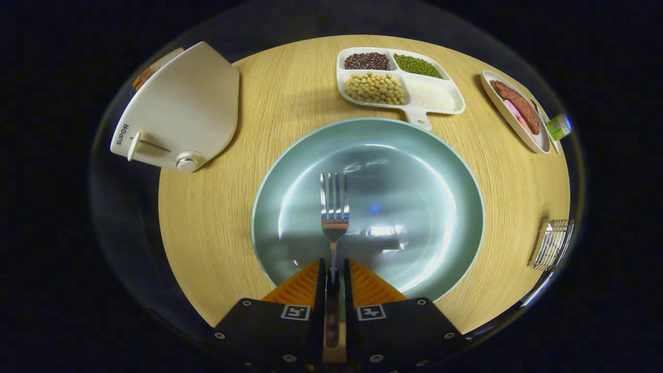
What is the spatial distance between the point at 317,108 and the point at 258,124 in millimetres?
82

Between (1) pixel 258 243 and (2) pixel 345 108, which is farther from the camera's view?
(2) pixel 345 108

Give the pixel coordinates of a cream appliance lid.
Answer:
[181,108]

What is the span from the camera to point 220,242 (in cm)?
18.1

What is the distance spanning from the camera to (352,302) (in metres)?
0.077

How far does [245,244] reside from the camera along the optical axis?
17.5 cm

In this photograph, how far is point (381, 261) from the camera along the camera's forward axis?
0.148 meters

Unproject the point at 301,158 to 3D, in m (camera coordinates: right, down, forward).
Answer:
(-0.031, -0.036, 0.151)

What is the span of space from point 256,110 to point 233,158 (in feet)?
0.283

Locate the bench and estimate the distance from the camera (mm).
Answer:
(217, 222), 184 mm

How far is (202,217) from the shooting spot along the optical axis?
189 millimetres

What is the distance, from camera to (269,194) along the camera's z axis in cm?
14.8

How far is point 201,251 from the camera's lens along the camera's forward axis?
0.185 m

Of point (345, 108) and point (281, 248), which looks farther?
point (345, 108)

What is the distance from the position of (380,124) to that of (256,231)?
158 millimetres

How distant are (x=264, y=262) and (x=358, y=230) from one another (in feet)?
0.319

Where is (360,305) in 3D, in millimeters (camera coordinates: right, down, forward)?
(13, 70, 72)

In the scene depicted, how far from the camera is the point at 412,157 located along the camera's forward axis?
5.73 inches

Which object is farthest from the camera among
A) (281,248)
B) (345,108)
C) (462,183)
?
(345,108)
